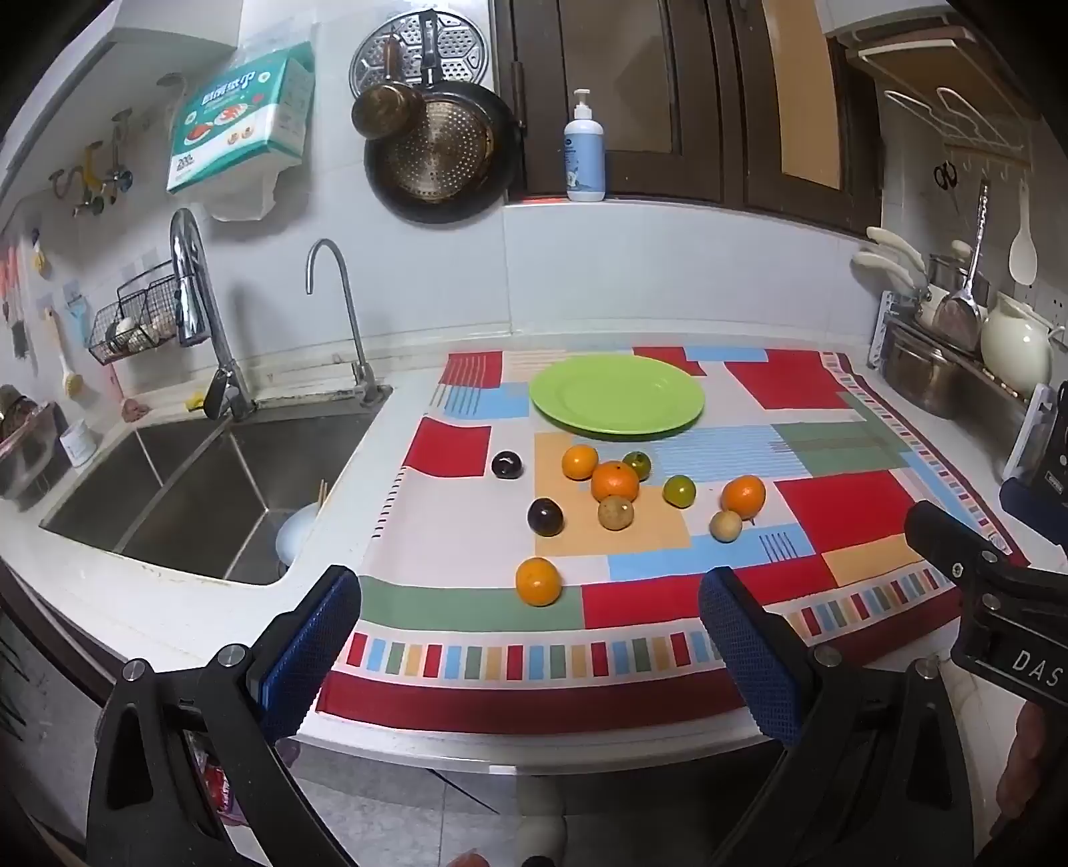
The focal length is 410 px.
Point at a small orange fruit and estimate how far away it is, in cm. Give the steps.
Position in the image: (613, 479)
Edges: (591, 481), (639, 481)
Span in pixels = 639 - 591 = 48 px
Real span ~ 4.1 cm
Distance from the camera = focal length * real span / span in pixels = 410 * 4.1 / 48 = 35.0 cm
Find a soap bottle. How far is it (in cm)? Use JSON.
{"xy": [584, 137], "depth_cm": 45.0}
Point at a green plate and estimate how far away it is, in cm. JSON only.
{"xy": [625, 395], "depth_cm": 50.8}
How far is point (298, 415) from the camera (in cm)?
57.7
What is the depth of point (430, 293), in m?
0.590
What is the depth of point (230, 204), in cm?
42.6
